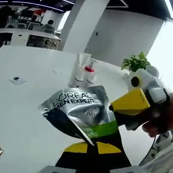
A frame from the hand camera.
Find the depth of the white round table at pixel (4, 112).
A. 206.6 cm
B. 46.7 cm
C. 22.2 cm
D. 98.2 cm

C

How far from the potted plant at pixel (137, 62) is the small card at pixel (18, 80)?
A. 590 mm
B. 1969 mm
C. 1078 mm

C

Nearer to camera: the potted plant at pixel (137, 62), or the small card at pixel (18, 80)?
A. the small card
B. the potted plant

A

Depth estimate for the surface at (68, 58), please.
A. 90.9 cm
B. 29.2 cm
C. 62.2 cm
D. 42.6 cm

A

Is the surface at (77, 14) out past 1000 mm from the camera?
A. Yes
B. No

A

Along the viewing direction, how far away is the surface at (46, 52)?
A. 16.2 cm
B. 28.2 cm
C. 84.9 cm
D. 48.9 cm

C

